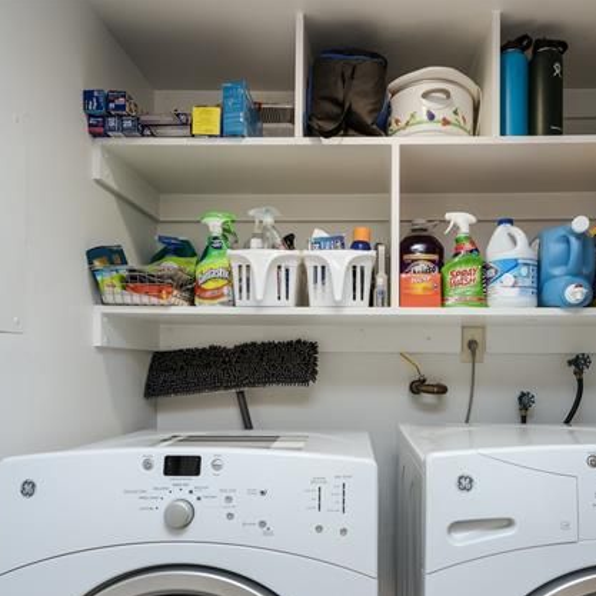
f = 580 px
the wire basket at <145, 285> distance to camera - 150 centimeters
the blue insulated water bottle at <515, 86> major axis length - 25 centimeters
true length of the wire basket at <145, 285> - 25 centimeters
